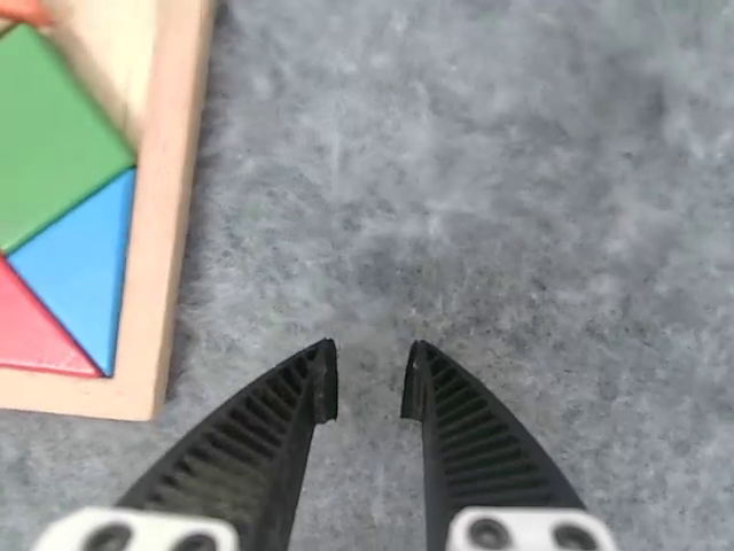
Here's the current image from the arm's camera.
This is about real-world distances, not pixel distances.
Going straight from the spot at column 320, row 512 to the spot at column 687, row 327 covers 11.4 cm.
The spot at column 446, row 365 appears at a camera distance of 12.0 cm.
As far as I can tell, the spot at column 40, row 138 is 11.2 cm from the camera.
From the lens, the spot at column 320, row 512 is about 14.0 cm away.
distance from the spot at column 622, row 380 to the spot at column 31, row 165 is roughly 15.7 cm
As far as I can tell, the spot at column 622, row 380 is 14.6 cm from the camera.
